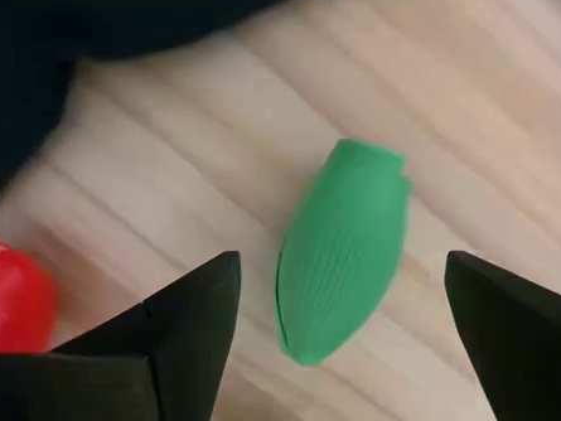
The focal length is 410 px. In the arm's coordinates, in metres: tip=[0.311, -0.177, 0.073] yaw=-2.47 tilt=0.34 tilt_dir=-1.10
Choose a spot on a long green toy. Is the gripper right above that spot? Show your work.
Long green toy: at (341, 267)
Where the gripper would land: (334, 246)
Error right in the picture ≈ 0.003 m
Error up in the picture ≈ -0.007 m
Picture right, in the arm's axes = (cos(yaw), sin(yaw)) = (cos(-2.47), sin(-2.47)) = (-0.783, -0.622)
Picture up, in the arm's axes = (-sin(yaw), cos(yaw)) = (0.622, -0.783)
Move = error right * picture right + error up * picture up = 0.003 * (-0.783, -0.622) + (-0.007) * (0.622, -0.783) = (-0.007, 0.004) m
New position = tip + move = (0.311, -0.177) + (-0.007, 0.004) = (0.304, -0.173) m
Length of the move = sqrt((-0.007)^2 + 0.004^2) = 0.008 m
Lined up (within 0.02 m)? 0.008 < 0.02, so yes
